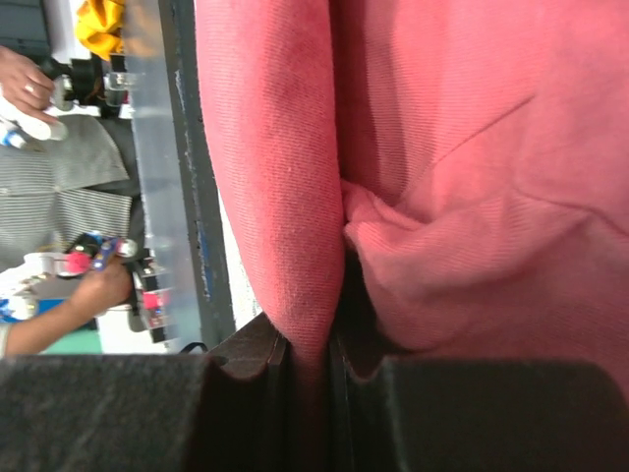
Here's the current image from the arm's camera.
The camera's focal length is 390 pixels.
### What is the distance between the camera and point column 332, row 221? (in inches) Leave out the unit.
3.6

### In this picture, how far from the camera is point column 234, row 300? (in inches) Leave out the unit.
11.4

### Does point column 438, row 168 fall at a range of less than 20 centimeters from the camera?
yes

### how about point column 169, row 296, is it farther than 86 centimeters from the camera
no

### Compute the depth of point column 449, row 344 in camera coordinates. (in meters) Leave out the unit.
0.083

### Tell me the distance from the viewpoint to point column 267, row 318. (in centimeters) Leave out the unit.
10.2

